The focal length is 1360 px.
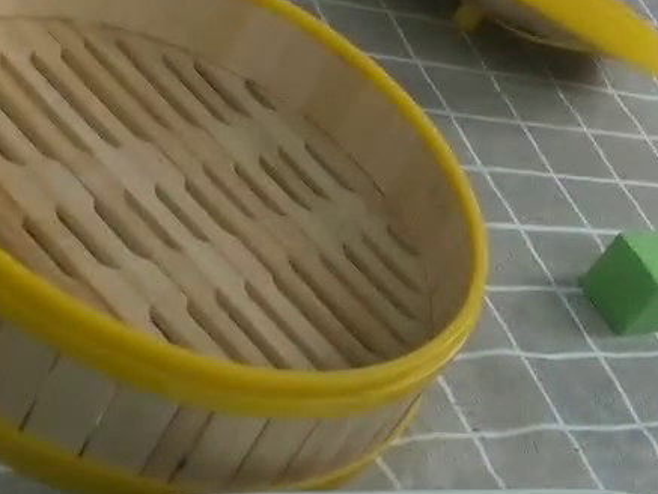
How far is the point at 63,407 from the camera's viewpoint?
39.6 centimetres

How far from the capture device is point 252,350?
458mm

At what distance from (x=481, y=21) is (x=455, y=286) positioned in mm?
328

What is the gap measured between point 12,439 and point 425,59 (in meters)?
0.379

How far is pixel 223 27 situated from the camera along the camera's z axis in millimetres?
556

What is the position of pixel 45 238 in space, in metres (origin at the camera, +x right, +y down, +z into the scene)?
(-0.093, -0.002, 0.458)

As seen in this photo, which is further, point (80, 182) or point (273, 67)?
point (273, 67)

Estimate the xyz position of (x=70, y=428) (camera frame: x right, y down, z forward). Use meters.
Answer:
(-0.076, 0.053, 0.401)

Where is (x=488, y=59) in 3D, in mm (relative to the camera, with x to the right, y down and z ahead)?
(88, -103, 755)

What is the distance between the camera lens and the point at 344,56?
54.6 centimetres

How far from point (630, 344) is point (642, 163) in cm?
16.6

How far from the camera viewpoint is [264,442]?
1.349ft

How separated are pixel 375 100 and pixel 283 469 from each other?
6.83 inches

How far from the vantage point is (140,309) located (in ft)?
1.476

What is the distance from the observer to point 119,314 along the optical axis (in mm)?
444

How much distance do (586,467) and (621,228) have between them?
187mm

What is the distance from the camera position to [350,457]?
0.451 m

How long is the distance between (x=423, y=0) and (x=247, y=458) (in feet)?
1.362

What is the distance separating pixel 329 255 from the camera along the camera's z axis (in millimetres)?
515
